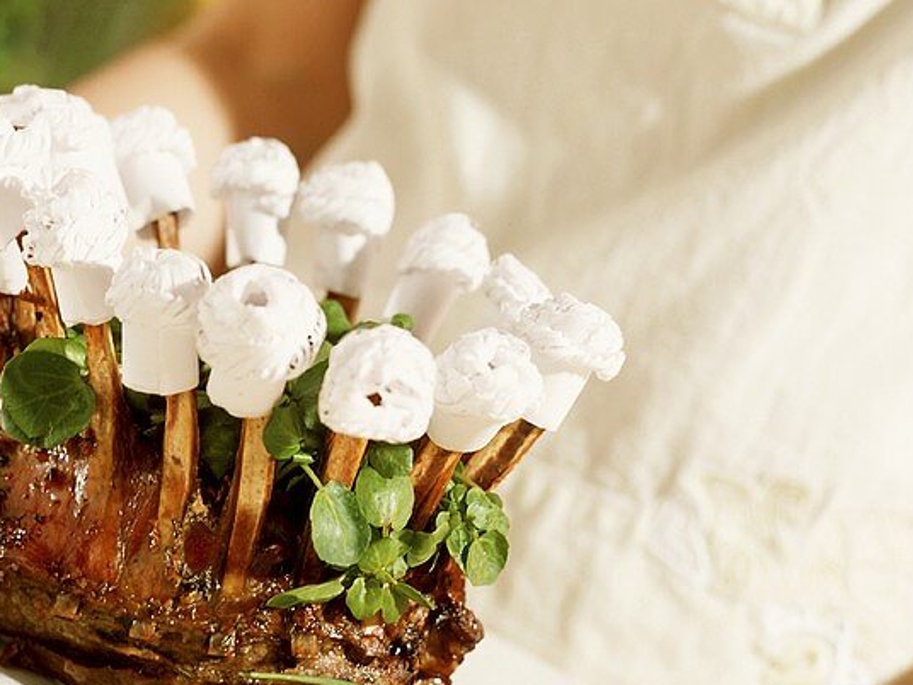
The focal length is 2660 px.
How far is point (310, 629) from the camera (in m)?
0.846
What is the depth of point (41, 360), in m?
0.847
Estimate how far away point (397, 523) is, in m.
0.821
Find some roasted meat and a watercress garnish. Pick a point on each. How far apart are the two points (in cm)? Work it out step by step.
Roasted meat: at (166, 600), depth ≈ 84.4 cm
Watercress garnish: at (46, 392), depth ≈ 85.1 cm
Gap across the image ≈ 7.6 cm
Depth gap = 85.1 - 84.4 = 0.7 cm
Total distance = √(gap across the image² + depth gap²) = √(7.6² + 0.7²) = 7.6 cm
